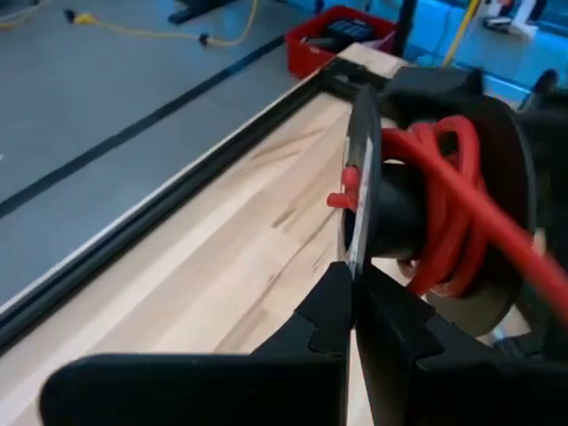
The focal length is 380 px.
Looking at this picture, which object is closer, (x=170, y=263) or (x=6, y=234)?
(x=170, y=263)

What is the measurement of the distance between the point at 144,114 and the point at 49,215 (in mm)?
683

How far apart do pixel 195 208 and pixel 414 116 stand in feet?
1.09

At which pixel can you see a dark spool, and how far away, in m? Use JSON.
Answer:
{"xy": [505, 166], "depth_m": 0.102}

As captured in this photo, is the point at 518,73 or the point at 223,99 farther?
the point at 518,73

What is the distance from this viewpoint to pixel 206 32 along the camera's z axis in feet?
8.13

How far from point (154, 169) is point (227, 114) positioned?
0.49m

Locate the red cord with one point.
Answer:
[446,178]

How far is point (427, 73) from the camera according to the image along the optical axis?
143 mm

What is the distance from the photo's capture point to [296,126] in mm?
549

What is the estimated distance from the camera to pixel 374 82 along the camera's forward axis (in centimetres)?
59.9

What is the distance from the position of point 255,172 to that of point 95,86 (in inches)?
75.35

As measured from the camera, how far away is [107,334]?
0.35 meters

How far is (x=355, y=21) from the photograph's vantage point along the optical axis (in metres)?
2.21

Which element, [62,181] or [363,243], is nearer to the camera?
[363,243]

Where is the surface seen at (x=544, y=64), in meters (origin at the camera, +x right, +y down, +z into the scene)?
(1.712, -0.976, 2.394)

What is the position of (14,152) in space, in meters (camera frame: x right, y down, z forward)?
(-1.145, -0.260, 1.695)

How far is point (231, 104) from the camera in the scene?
1.98 meters

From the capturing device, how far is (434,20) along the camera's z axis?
8.703 feet
